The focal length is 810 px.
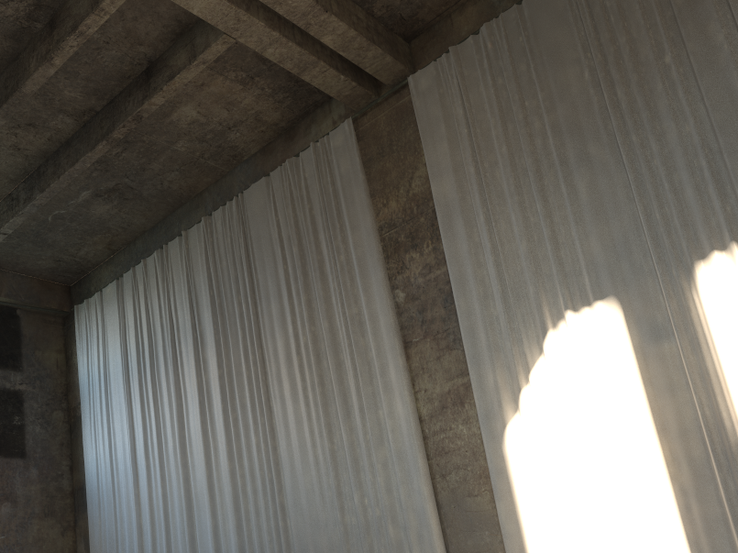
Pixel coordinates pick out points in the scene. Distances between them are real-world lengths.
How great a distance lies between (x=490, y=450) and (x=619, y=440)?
1634 mm

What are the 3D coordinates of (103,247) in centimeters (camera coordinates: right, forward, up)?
(-517, 1602, 54)

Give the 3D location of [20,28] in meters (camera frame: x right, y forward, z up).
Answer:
(-4.44, 10.92, 3.12)

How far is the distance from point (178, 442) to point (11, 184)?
16.6 ft

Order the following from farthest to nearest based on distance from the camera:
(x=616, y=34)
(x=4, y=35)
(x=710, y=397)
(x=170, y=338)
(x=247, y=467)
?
(x=170, y=338), (x=247, y=467), (x=4, y=35), (x=616, y=34), (x=710, y=397)

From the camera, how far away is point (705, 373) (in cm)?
814

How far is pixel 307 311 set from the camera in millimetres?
12134

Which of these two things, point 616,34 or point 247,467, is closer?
point 616,34

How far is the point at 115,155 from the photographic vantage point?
44.4ft

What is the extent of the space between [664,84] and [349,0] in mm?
4387

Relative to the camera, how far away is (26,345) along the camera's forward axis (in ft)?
53.1

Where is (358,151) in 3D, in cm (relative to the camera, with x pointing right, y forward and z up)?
(-14, 1226, 182)

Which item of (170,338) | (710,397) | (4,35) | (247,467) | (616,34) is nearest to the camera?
(710,397)

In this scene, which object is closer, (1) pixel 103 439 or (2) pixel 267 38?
(2) pixel 267 38

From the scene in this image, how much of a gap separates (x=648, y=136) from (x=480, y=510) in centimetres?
479

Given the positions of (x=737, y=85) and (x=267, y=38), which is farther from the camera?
(x=267, y=38)

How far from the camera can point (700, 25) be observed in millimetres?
9213

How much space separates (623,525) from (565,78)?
541 cm

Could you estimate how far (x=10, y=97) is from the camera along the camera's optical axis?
11202mm

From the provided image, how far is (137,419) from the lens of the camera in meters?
14.4

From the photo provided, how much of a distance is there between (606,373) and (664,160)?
7.95 ft

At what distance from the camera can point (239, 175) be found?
46.8ft

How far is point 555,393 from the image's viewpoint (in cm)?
916
